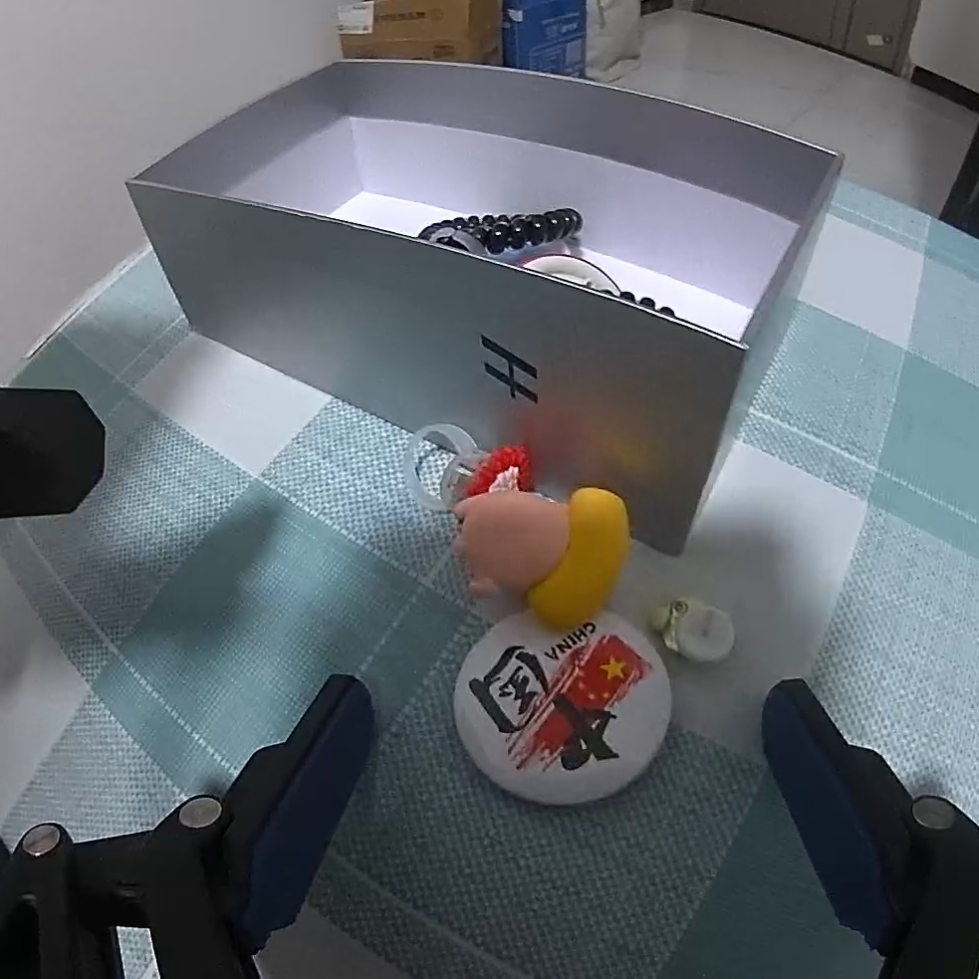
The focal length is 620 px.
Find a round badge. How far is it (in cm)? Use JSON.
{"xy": [563, 718], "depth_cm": 11.1}
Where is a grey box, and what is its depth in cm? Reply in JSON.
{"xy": [286, 219], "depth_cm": 10.8}
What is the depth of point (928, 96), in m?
1.486
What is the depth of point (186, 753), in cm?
10.9
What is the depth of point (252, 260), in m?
0.126
